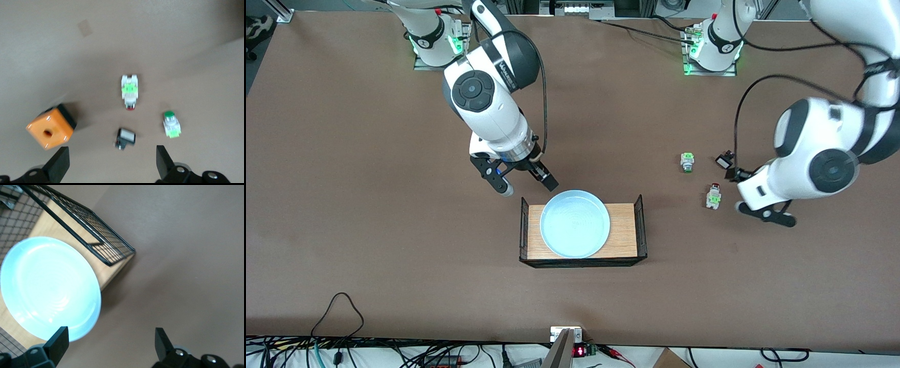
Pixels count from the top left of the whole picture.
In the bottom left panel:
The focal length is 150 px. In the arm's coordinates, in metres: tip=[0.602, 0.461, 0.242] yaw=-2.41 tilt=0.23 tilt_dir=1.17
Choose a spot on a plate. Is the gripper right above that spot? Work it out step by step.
Plate: pixel (46, 288)
Spot straight below the gripper: (137, 279)
Error right in the image: about -0.148 m
Error up in the image: about 0.018 m, after correcting for the viewing angle (in raw pixels, the point is below the landing spot)
Image right, in the arm's axes = (cos(yaw), sin(yaw)) = (cos(-2.41), sin(-2.41)) = (-0.744, -0.668)
Image up, in the arm's axes = (-sin(yaw), cos(yaw)) = (0.668, -0.744)
Move = error right * image right + error up * image up = -0.148 * (-0.744, -0.668) + 0.018 * (0.668, -0.744) = (0.122, 0.085) m
New position = tip + move = (0.602, 0.461) + (0.122, 0.085) = (0.724, 0.546) m
Distance to move = sqrt(0.122^2 + 0.085^2) = 0.149 m
Lined up (within 0.02 m)? 0.149 >= 0.02, so no
